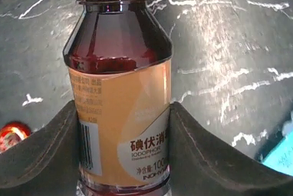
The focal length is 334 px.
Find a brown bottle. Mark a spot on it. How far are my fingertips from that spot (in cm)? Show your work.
Where the fingertips would meet: at (125, 107), depth ~ 14.9 cm
Brown bottle: at (118, 53), depth ~ 11.6 cm
Forward = object depth - fingertip depth = 11.6 - 14.9 = -3.3 cm
Right of the fingertips ~ -0.2 cm
Down from the fingertips ~ -2.3 cm
Straight-line distance = sqrt(forward**2 + right**2 + down**2) = sqrt((-3.3)**2 + (-0.2)**2 + (-2.3)**2) = 4.0 cm
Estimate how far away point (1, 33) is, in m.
0.25
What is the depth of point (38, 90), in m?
0.25
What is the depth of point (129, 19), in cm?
11.9
